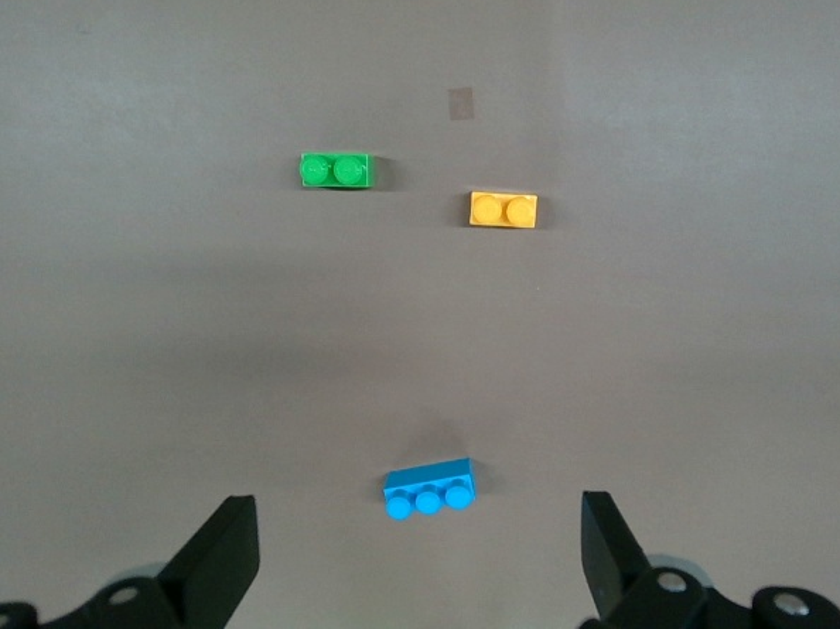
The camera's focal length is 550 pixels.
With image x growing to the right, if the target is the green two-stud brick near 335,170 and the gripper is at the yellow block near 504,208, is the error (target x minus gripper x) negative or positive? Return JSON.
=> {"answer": "negative"}
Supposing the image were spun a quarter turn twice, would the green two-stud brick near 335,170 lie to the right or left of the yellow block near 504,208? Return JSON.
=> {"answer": "right"}
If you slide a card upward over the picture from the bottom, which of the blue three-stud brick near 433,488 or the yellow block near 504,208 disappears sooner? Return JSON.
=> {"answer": "the blue three-stud brick"}
